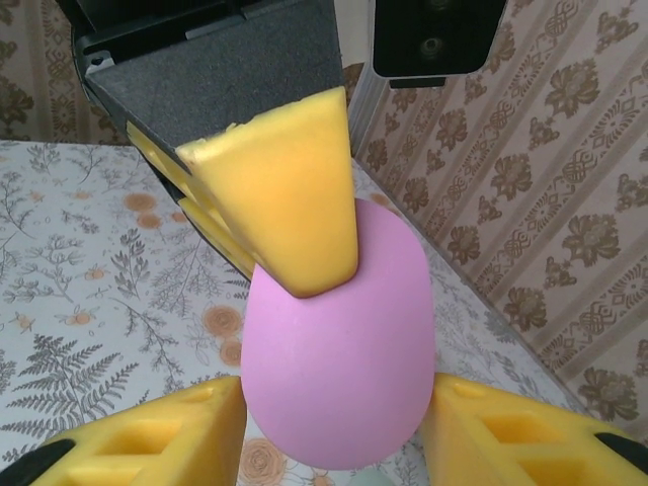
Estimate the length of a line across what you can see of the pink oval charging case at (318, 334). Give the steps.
Actual size ≈ 4.0 cm
Endpoints: (243, 334), (433, 334)
Size in the image = 433 - 243 = 190 px
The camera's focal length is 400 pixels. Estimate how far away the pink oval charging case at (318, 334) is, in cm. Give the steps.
Depth = focal length · actual size / size in the image = 400 · 4.0 / 190 = 8.4 cm
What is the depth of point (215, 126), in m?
0.07
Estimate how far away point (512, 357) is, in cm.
51.8
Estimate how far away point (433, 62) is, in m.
0.14
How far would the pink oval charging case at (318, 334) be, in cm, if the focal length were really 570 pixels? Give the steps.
Depth = focal length · actual size / size in the image = 570 · 4.0 / 190 = 12.0 cm
